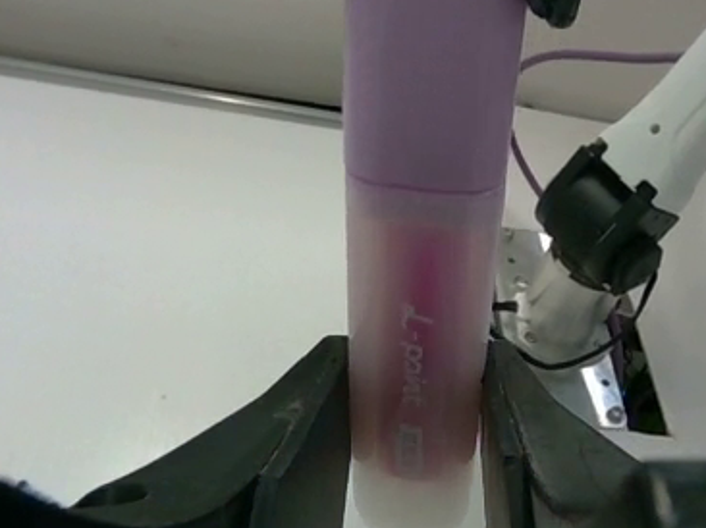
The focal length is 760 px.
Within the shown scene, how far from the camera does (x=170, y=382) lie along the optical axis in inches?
20.26

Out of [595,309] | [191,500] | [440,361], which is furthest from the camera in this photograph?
[595,309]

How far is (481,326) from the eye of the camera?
0.397ft

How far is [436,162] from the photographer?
0.330ft

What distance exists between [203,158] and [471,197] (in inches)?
23.39

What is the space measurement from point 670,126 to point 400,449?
1.250 feet

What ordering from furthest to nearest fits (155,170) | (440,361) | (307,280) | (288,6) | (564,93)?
(564,93) → (288,6) → (155,170) → (307,280) → (440,361)

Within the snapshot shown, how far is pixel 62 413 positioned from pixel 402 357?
416 millimetres

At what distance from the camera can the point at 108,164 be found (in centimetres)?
64.6

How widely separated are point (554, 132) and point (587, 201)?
0.360m

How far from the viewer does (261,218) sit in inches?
25.05

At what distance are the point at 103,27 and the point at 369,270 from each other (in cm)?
71.4

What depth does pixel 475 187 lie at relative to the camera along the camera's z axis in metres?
0.103

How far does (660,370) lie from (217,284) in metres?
0.364

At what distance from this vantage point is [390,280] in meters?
0.113

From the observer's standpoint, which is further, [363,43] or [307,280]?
[307,280]

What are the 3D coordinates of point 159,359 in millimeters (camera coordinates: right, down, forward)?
(-129, 65, 526)

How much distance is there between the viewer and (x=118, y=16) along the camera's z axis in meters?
0.739

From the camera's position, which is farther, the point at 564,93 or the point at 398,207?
the point at 564,93

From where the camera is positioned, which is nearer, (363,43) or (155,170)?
(363,43)

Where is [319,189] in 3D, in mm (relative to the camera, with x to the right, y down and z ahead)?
(-28, -65, 676)

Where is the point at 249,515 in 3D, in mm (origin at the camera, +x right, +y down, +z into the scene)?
(-10, 24, 72)

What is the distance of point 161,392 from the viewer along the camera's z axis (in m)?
0.509
